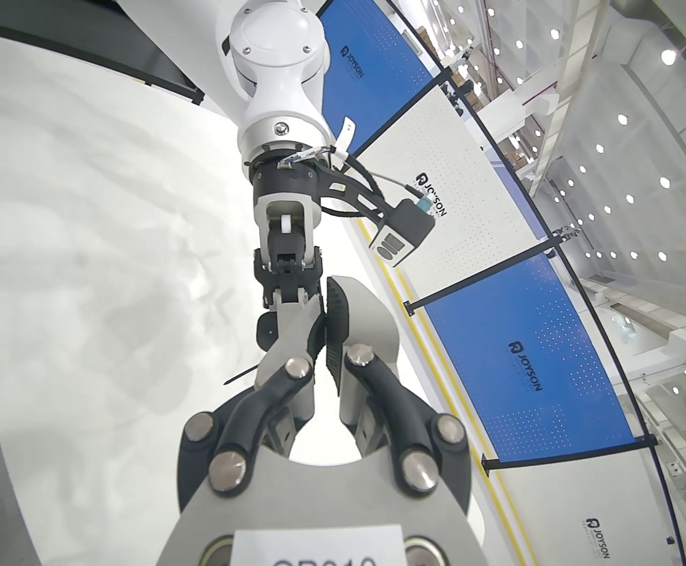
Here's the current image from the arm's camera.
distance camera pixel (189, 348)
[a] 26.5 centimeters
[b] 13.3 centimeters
a
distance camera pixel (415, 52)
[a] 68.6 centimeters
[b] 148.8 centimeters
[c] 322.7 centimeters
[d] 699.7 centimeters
b
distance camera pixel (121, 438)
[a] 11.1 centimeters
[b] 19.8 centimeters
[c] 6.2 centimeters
b
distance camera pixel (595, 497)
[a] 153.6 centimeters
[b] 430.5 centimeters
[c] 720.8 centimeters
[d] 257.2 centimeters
a
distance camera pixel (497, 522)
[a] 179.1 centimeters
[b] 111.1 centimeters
a
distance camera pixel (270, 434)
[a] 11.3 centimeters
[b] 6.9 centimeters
b
